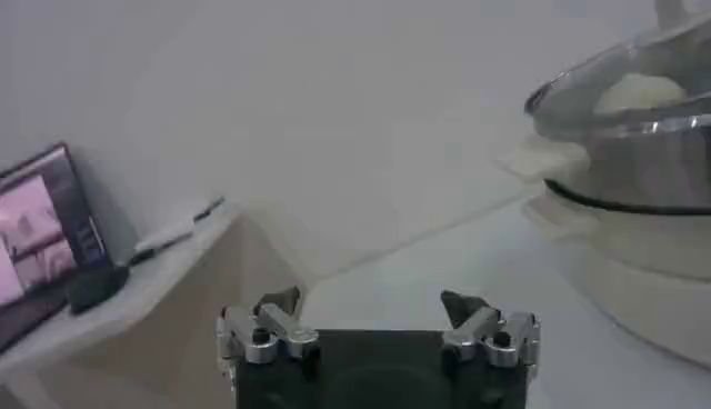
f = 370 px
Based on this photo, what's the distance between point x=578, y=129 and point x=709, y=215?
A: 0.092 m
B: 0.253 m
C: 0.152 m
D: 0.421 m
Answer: A
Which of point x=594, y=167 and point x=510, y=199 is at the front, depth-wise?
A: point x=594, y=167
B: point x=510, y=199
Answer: A
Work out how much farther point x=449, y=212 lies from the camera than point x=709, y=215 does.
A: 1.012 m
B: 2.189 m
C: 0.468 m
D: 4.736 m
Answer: C
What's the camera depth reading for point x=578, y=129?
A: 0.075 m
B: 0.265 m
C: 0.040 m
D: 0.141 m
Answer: B
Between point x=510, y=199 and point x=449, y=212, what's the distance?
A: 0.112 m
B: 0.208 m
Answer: A
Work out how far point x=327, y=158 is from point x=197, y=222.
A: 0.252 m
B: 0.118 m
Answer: A
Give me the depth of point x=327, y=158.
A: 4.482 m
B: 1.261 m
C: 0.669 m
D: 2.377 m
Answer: C
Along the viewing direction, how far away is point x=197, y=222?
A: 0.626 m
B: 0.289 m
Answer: A
